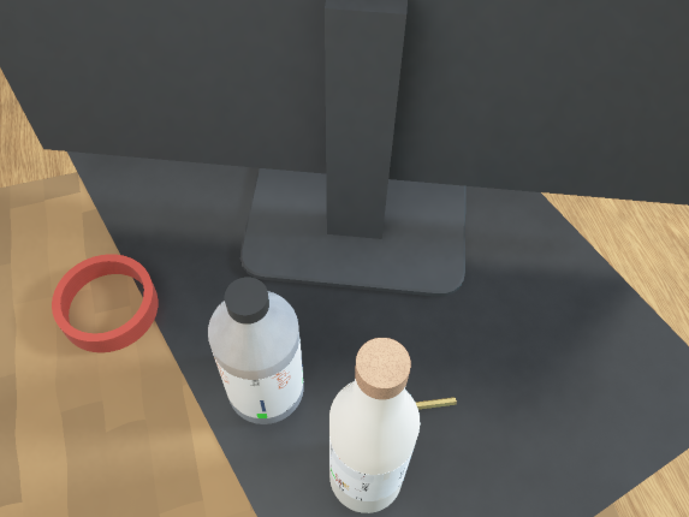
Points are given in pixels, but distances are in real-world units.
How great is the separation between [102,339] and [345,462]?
269mm

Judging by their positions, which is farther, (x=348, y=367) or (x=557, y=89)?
(x=348, y=367)

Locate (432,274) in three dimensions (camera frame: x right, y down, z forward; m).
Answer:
(0.084, 0.016, 0.670)

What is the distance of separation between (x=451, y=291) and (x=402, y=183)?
0.441 feet

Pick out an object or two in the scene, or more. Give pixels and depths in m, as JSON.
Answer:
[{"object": "bottle", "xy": [257, 351], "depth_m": 0.494}, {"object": "monitor", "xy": [468, 100], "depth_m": 0.558}]

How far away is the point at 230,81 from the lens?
0.565m

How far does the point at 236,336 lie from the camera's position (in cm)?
49.0

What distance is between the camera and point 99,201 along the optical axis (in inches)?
28.45

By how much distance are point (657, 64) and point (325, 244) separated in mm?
329

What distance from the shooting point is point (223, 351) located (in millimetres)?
501

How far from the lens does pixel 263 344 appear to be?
1.619ft

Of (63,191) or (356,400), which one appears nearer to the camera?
(356,400)

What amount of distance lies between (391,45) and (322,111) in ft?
0.376

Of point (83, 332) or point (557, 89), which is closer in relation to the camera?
point (557, 89)

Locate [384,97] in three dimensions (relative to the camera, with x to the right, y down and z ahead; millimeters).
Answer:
(30, -122, 528)

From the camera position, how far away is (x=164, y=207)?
72.0 centimetres

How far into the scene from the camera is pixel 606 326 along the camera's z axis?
2.148 feet

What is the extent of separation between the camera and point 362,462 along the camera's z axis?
17.52 inches
